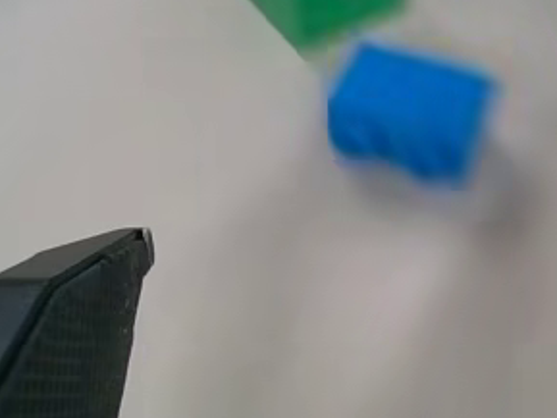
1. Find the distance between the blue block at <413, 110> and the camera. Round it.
About 16 centimeters.
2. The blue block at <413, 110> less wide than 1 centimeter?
No.
